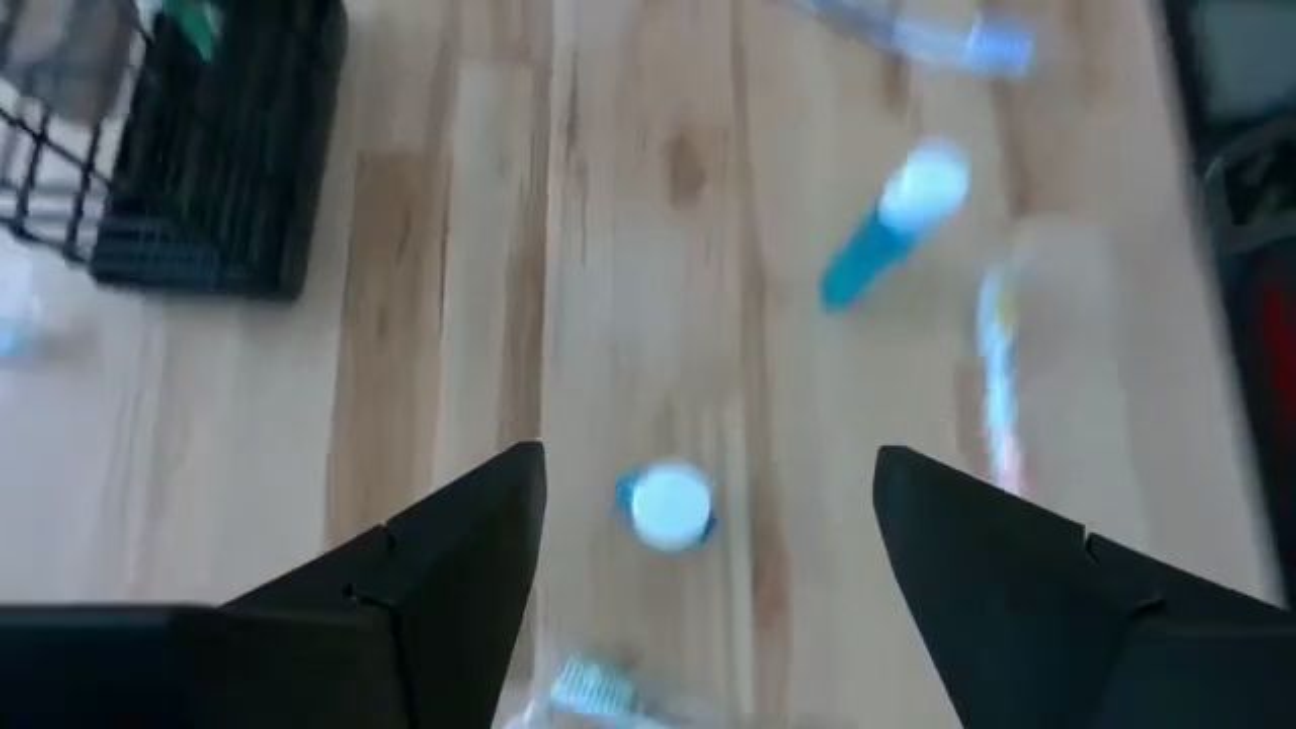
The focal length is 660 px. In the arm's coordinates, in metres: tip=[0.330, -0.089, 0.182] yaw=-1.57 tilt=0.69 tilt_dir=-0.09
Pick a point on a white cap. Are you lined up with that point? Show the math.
White cap: at (673, 489)
Where the gripper would land if lowered vertically: (670, 532)
Offset right in the picture ≈ 0.001 m
Offset up in the picture ≈ 0.012 m
Picture right, in the arm's axes = (cos(yaw), sin(yaw)) = (cos(-1.57), sin(-1.57)) = (0.001, -1.000)
Picture up, in the arm's axes = (-sin(yaw), cos(yaw)) = (1.000, 0.001)
Move = offset right * picture right + offset up * picture up = 0.001 * (0.001, -1.000) + 0.012 * (1.000, 0.001) = (0.012, -0.001) m
New position = tip + move = (0.330, -0.089) + (0.012, -0.001) = (0.342, -0.090) m
Length of the move = sqrt(0.012^2 + (-0.001)^2) = 0.012 m
Lined up (within 0.02 m)? 0.012 < 0.02, so yes
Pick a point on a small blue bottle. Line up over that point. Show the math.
Small blue bottle: at (924, 193)
Where the gripper would land if lowered vertically: (670, 532)
Offset right in the picture ≈ 0.083 m
Offset up in the picture ≈ 0.108 m
Picture right, in the arm's axes = (cos(yaw), sin(yaw)) = (cos(-1.57), sin(-1.57)) = (0.001, -1.000)
Picture up, in the arm's axes = (-sin(yaw), cos(yaw)) = (1.000, 0.001)
Move = offset right * picture right + offset up * picture up = 0.083 * (0.001, -1.000) + 0.108 * (1.000, 0.001) = (0.108, -0.083) m
New position = tip + move = (0.330, -0.089) + (0.108, -0.083) = (0.438, -0.172) m
Length of the move = sqrt(0.108^2 + (-0.083)^2) = 0.136 m
Lined up to begin with (within 0.02 m)? 0.136 >= 0.02, so no
